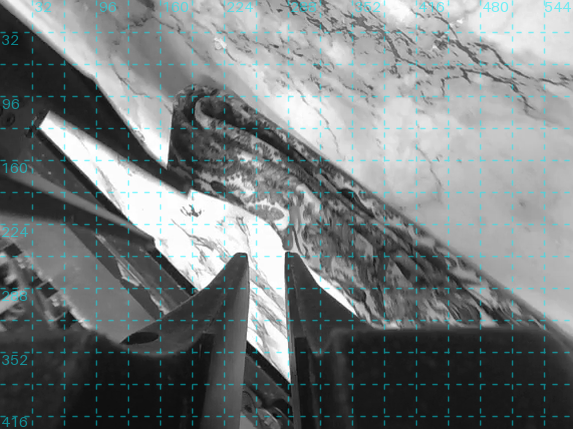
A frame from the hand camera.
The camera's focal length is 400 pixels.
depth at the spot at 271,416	37 cm
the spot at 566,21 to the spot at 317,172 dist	9 cm
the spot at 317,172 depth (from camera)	16 cm
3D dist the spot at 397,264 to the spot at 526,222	5 cm
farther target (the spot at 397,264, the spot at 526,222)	the spot at 397,264
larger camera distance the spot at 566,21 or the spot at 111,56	the spot at 111,56
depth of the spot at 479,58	11 cm
